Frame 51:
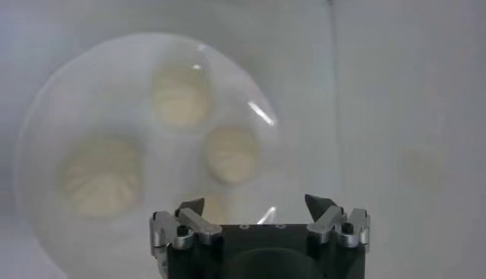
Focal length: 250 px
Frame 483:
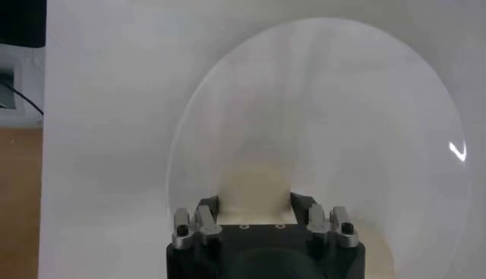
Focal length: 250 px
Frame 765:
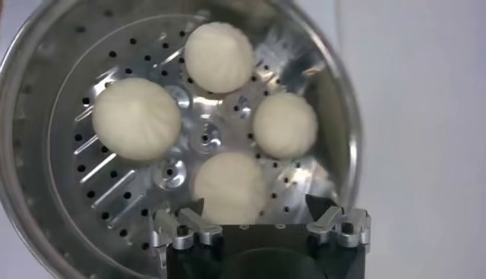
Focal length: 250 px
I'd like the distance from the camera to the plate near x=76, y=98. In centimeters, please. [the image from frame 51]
About 26.1 centimetres
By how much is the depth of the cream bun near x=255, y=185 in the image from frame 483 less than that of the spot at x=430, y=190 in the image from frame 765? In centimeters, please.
15.2 centimetres
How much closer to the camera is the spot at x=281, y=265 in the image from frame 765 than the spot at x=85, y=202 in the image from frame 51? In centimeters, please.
13.0 centimetres
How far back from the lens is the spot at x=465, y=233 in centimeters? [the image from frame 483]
About 29.2 centimetres
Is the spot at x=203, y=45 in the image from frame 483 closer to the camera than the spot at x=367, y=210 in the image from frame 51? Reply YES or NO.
YES
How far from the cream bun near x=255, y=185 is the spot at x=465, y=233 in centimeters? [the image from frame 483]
About 26.6 centimetres
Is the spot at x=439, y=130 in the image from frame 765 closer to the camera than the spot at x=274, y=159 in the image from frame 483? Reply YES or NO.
NO
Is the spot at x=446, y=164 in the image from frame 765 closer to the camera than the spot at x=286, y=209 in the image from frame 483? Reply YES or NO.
NO
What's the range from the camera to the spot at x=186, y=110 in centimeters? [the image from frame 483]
About 22.0 centimetres
